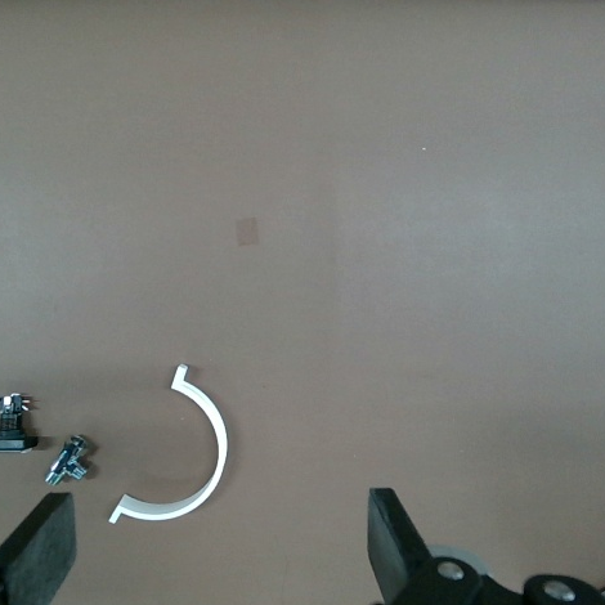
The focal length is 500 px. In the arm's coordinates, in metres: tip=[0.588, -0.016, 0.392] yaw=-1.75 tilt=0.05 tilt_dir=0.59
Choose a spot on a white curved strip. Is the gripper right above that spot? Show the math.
White curved strip: pixel (135, 507)
Going straight down, the gripper lands at: (259, 350)
Gap right in the picture ≈ -0.144 m
Gap up in the picture ≈ -0.176 m
Picture right, in the arm's axes = (cos(yaw), sin(yaw)) = (cos(-1.75), sin(-1.75)) = (-0.178, -0.984)
Picture up, in the arm's axes = (-sin(yaw), cos(yaw)) = (0.984, -0.178)
Move = gap right * picture right + gap up * picture up = -0.144 * (-0.178, -0.984) + (-0.176) * (0.984, -0.178) = (-0.148, 0.173) m
Target = tip + move = (0.588, -0.016) + (-0.148, 0.173) = (0.440, 0.157) m
Length of the move = sqrt((-0.148)^2 + 0.173^2) = 0.228 m
Lined up (within 0.02 m)? 0.228 >= 0.02, so no
